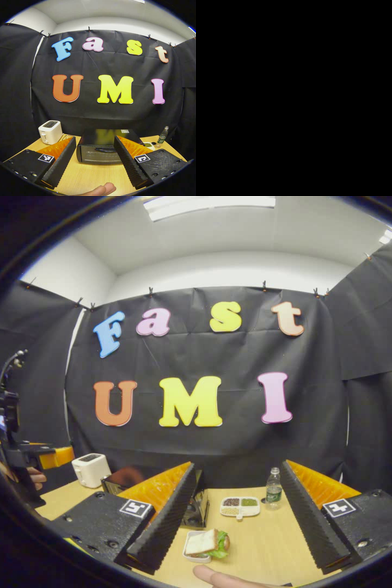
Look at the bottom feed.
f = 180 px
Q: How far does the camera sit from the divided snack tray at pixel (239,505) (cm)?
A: Around 54.8 cm
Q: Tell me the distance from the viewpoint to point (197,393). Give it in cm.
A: Around 95.2 cm
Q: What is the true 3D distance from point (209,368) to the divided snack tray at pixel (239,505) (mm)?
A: Around 788 mm
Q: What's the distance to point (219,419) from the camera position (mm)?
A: Around 912 mm
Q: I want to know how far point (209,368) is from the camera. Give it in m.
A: Around 0.954 m
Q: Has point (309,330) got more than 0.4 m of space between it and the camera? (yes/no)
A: Yes
